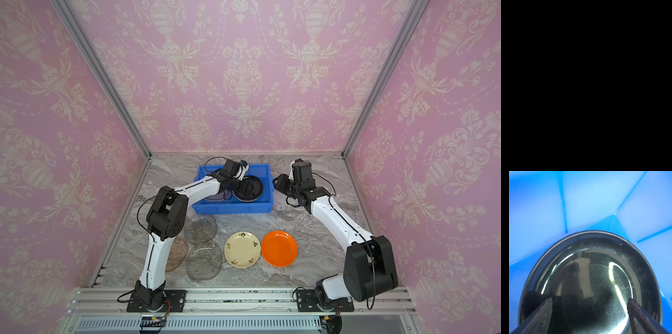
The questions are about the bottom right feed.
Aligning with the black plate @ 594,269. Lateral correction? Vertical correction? Right 0.005 m / up 0.021 m.
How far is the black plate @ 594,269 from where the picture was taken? ~0.108 m.
